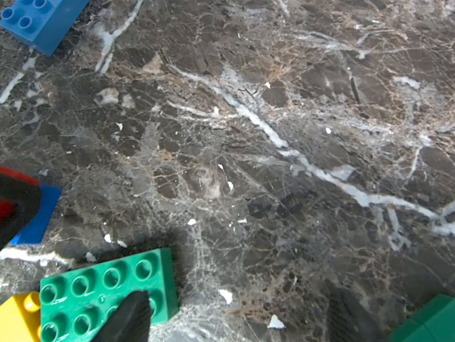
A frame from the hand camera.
Determine, in the wrist camera frame, whether the TCP must shift up or down to point straight at the small blue brick near (49, 4).
Answer: up
i need the depth for the dark blue lego brick near (31, 235)
Give it in inches. Roughly is fine.
Answer: 7
How far must the arm move sideways so the gripper is aligned with the dark blue lego brick near (31, 235) in inches? Roughly is fine.
Answer: 5 to the left
Which way should I jog the tool to line it up with the small blue brick near (49, 4), left or right?
Answer: left
Would a 10 inches advance of the TCP along its approach vector fall short of the small blue brick near (49, 4)? Write 1 for yes and 0 for no.
Answer: 0
